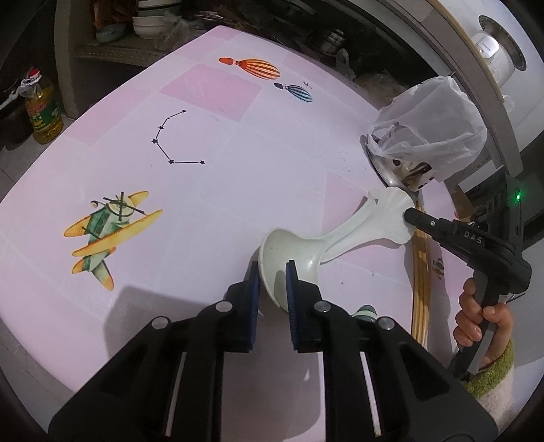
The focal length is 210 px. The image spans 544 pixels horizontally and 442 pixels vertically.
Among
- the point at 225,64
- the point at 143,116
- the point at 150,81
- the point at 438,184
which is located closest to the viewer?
the point at 143,116

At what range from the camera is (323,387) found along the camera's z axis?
0.358 feet

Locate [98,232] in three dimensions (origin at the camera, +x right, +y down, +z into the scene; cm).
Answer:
(-10.9, 1.0, 9.6)

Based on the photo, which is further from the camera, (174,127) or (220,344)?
(174,127)

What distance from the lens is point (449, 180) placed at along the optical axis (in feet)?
1.65

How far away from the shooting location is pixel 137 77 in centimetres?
16.5

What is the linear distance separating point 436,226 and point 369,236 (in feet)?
0.28

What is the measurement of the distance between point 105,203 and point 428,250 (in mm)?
368

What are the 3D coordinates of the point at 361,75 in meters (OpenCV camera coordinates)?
(0.265, -0.422, 0.481)

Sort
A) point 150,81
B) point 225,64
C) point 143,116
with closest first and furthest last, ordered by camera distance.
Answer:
point 143,116 < point 150,81 < point 225,64

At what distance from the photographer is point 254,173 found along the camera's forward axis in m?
0.17

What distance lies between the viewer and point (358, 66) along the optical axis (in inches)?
21.24

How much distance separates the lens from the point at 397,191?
216 mm

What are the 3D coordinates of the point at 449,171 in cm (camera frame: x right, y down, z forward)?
(22.5, -5.7, 19.0)

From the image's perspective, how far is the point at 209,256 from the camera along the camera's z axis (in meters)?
0.12

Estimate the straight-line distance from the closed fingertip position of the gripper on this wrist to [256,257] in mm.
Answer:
15

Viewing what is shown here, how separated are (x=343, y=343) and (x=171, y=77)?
0.919 ft

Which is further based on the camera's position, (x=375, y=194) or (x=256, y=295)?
(x=375, y=194)

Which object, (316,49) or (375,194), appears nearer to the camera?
(375,194)

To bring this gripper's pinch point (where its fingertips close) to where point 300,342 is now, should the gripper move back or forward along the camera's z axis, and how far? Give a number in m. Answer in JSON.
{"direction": "back", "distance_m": 0.068}

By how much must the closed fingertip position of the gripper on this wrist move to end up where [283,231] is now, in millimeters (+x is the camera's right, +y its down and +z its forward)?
(6, -25, 3)

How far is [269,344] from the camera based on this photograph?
0.11 metres

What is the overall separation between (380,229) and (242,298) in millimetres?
161

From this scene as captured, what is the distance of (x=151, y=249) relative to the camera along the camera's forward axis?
108mm

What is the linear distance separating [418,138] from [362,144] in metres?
0.10

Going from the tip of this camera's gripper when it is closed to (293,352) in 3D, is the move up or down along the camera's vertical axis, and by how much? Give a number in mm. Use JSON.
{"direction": "down", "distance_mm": 55}
